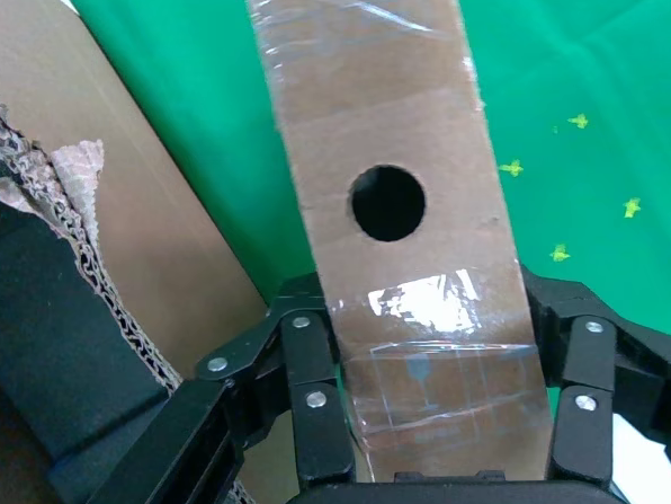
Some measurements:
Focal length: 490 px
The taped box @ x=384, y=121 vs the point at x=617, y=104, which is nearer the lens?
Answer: taped box @ x=384, y=121
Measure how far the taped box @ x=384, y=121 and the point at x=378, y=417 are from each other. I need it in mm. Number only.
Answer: 74
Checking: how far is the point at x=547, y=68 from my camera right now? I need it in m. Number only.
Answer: 0.360
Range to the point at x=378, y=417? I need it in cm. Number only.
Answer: 12.4
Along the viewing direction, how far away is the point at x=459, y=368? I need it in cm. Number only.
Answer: 12.2
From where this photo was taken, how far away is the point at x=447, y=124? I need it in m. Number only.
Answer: 0.118
